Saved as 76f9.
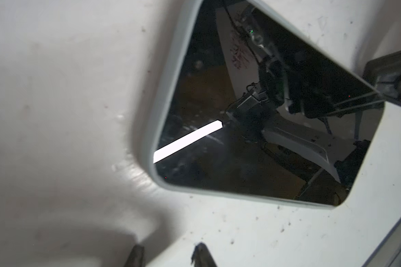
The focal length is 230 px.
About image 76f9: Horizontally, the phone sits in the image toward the right.
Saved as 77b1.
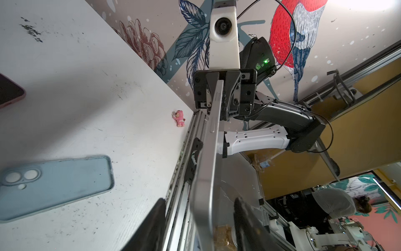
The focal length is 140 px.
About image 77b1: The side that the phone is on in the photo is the left.
